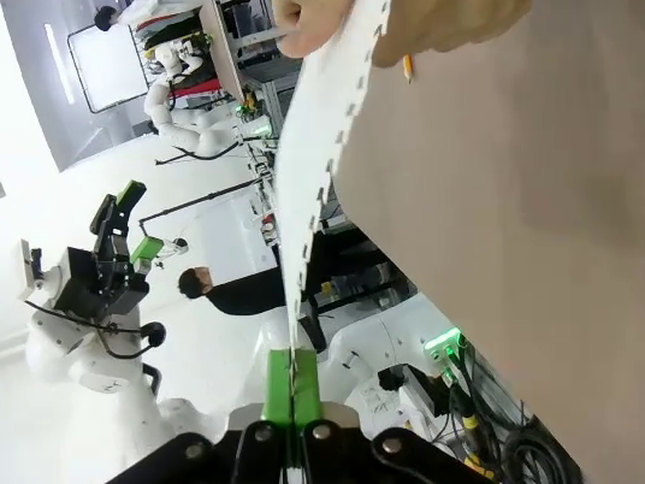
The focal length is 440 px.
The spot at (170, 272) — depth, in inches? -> 131 inches
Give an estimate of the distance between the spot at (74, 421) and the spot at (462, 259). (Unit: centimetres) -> 334 centimetres
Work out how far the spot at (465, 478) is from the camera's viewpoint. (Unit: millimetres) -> 78 millimetres
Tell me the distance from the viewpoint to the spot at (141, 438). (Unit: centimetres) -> 66 centimetres
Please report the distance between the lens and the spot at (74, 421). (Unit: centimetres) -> 274 centimetres
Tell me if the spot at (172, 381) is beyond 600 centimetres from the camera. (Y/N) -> N
